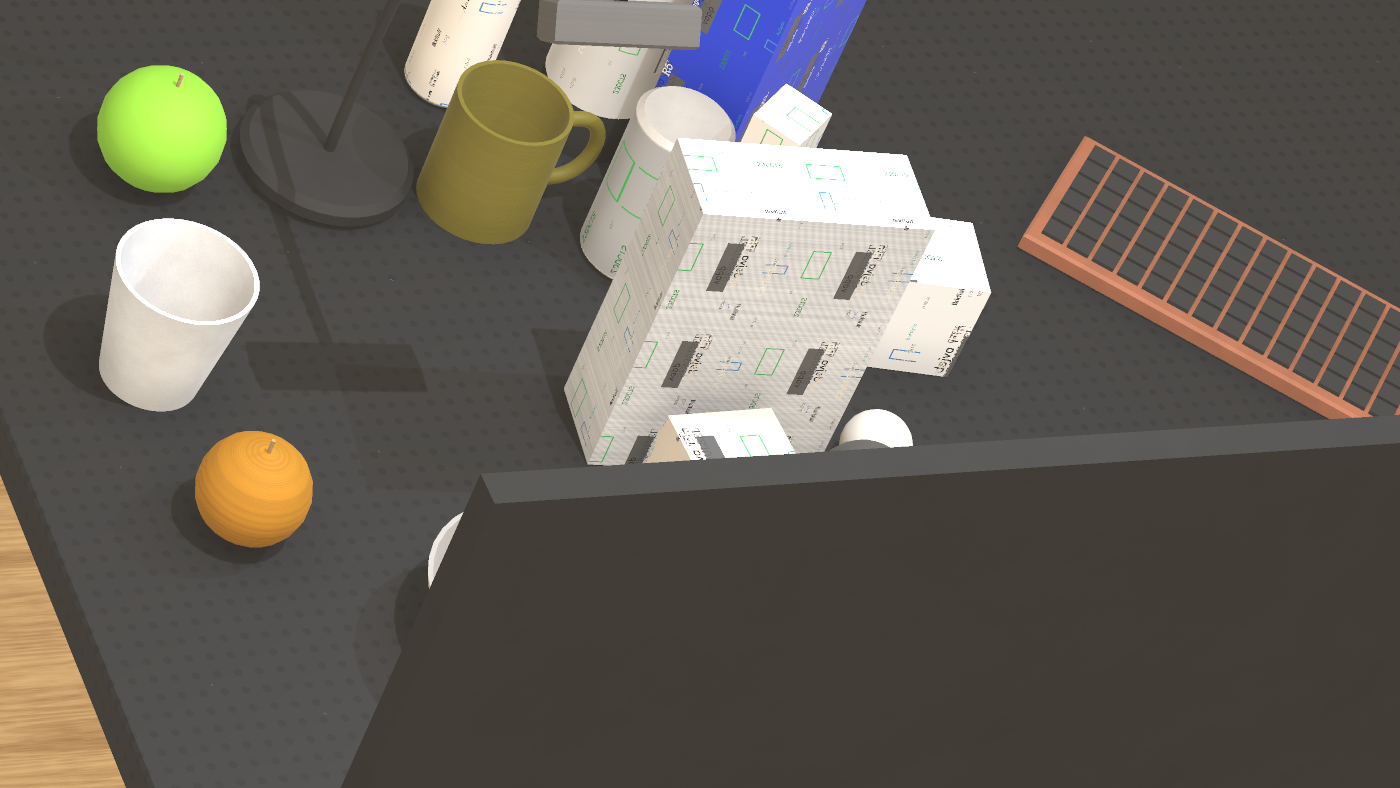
Q1. I'd like the distance from the camera to the box at x=749, y=293. Give it in feet. No need to be exact. Leave out the unit.
A1. 11

Q2. Camera distance of the keyboard at x=1220, y=285 (feet)? No need to be exact. Leave out the unit.
A2. 13

Q3. What's the distance to the cup at x=172, y=311 from the camera position (feet)? No need to be exact. Leave out the unit.
A3. 11

Q4. How far from the camera would you say the mug at x=501, y=151 is (feet)? No need to be exact. Leave out the unit.
A4. 12

